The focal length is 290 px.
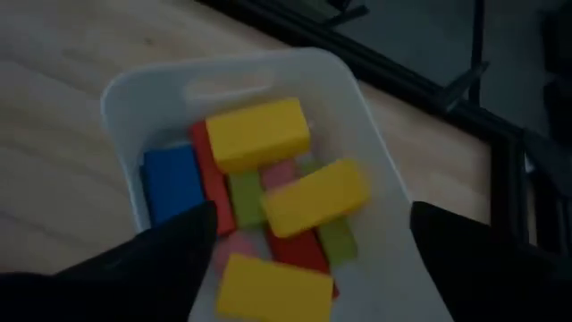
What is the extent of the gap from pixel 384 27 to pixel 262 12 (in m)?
1.68

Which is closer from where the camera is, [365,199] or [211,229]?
[211,229]

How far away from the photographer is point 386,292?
17.1 cm

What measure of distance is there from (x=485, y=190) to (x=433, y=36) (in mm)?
1857

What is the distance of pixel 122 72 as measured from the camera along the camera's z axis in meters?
0.23

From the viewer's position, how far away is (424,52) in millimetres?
1722

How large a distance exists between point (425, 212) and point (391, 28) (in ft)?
6.23

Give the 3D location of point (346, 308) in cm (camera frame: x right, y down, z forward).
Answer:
(3.8, 9.6, 19.1)

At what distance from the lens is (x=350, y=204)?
7.22 inches

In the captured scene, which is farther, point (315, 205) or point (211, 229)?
point (315, 205)

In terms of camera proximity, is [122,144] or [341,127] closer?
[122,144]

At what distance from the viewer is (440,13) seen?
6.289 feet

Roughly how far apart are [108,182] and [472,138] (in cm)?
34.5

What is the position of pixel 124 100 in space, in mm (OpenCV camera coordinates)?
(-83, -31, 146)

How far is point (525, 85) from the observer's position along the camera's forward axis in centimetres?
189.4

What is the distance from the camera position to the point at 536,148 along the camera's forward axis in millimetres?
309

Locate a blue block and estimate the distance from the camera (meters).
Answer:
(169, 184), 0.180 meters

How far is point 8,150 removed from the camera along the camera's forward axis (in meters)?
0.19

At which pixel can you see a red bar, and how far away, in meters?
[211, 184], 0.186 meters
